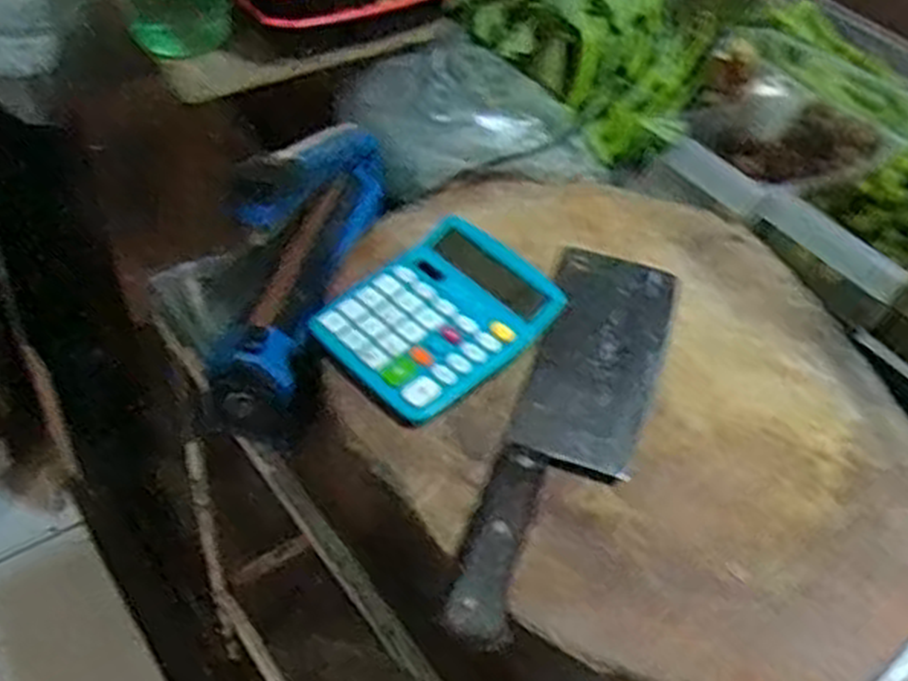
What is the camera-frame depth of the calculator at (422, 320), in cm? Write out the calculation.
Opposite edges: (355, 380), (522, 257)
True size across the view ≈ 14.7 cm
Size in the image = √((522 − 355)² + (380 − 257)²) = 207 px
Focal length ≈ 940 px
Depth = focal length × true size / size in the image = 940 × 14.7 / 207 = 66.8 cm
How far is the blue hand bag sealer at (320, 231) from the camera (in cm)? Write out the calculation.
Opposite edges: (352, 124), (222, 424)
True size across the view ≈ 25.3 cm
Size in the image = √((352 − 222)² + (424 − 124)²) = 327 px
Depth = focal length × true size / size in the image = 940 × 25.3 / 327 = 72.7 cm
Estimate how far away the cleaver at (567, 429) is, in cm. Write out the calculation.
Opposite edges: (629, 261), (496, 648)
True size across the view ≈ 27.0 cm
Size in the image = √((629 − 496)² + (648 − 261)²) = 409 px
Depth = focal length × true size / size in the image = 940 × 27.0 / 409 = 62.1 cm
